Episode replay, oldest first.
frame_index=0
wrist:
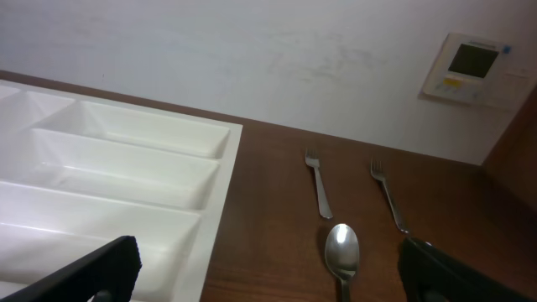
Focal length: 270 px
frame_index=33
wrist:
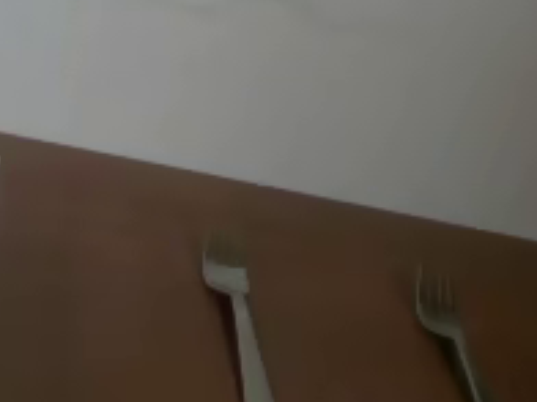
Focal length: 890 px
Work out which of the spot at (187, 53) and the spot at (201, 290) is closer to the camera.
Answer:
The spot at (201, 290)
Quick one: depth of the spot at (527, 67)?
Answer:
64.9 cm
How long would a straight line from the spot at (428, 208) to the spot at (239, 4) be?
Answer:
20.9 cm
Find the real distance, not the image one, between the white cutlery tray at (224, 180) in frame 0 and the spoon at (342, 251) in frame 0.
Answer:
15.5 cm
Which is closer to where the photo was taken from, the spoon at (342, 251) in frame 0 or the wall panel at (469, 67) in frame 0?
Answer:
The spoon
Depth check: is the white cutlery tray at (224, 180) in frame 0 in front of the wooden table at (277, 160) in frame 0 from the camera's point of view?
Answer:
Yes
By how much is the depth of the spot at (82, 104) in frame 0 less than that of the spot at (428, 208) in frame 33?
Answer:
25.3 cm
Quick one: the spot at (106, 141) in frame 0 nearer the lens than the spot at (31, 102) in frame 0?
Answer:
Yes
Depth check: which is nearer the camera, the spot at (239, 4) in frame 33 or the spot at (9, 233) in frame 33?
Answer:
The spot at (9, 233) in frame 33
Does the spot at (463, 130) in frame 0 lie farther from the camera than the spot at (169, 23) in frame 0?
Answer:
Yes
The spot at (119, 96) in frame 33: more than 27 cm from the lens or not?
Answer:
Yes
